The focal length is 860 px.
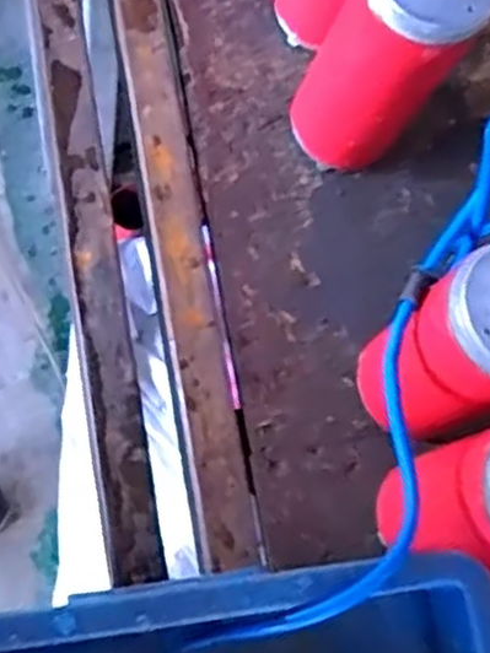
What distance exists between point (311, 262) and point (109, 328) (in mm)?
150

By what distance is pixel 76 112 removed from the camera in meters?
0.605

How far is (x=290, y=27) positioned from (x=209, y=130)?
0.105 meters

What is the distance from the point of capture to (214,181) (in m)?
0.620

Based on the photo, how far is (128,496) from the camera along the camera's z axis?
547 mm

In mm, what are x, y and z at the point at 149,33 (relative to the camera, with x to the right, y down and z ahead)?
(-72, -218, 636)

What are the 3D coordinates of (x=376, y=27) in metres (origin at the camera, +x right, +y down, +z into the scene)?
(0.072, -0.168, 0.498)

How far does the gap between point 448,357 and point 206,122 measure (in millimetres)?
260

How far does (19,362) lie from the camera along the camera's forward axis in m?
1.341

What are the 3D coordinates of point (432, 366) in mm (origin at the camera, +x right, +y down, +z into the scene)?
(97, 21, 480)

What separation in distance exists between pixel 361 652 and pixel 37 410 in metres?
0.916

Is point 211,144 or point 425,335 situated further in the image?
point 211,144

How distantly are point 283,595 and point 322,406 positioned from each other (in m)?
0.196

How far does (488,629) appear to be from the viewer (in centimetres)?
42.3

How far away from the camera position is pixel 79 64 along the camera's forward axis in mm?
624

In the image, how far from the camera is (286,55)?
656 mm

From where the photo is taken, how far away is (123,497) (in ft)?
1.791

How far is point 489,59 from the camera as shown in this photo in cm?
68.0

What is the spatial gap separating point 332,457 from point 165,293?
0.154 metres
